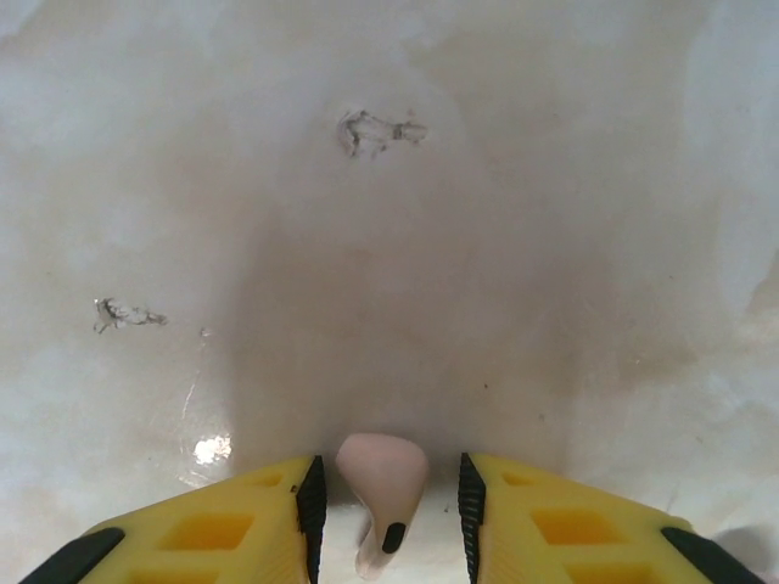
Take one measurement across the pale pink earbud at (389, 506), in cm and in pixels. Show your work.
True size ≈ 2.3 cm
Opposite edges: (376, 433), (398, 549)
Apparent size = sqrt((398 - 376)^2 + (549 - 433)^2) = 118 px
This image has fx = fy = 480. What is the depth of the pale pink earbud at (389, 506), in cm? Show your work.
Distance = focal length * true size / apparent size = 480 * 2.3 / 118 = 9.4 cm
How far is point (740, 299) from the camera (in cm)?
8.2
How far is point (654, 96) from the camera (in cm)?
7.4
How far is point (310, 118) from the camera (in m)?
0.07
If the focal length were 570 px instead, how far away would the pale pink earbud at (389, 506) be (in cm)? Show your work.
Distance = focal length * true size / apparent size = 570 * 2.3 / 118 = 11.1 cm
